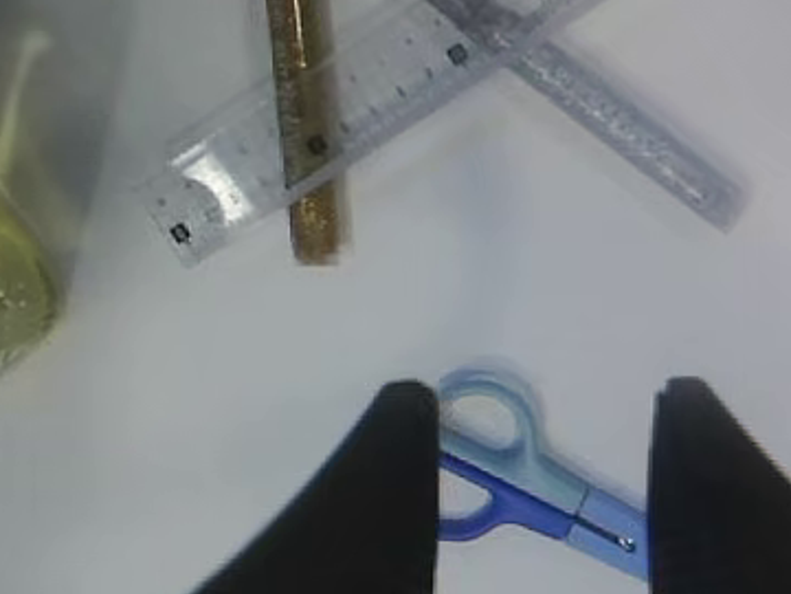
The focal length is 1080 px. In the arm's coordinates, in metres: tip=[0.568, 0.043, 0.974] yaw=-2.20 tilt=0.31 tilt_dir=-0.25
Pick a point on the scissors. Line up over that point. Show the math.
Scissors: pixel (546, 498)
Going straight down, the gripper lands at: (615, 218)
Gap right in the image: about -0.021 m
Gap up in the image: about -0.086 m
Image right, in the arm's axes = (cos(yaw), sin(yaw)) = (cos(-2.20), sin(-2.20)) = (-0.589, -0.808)
Image up, in the arm's axes = (-sin(yaw), cos(yaw)) = (0.808, -0.589)
Move = gap right * image right + gap up * image up = -0.021 * (-0.589, -0.808) + (-0.086) * (0.808, -0.589) = (-0.057, 0.068) m
Goal = tip + move = (0.568, 0.043) + (-0.057, 0.068) = (0.511, 0.111) m
Distance to move = sqrt((-0.057)^2 + 0.068^2) = 0.089 m
Already lined up (within 0.02 m)? 0.089 >= 0.02, so no
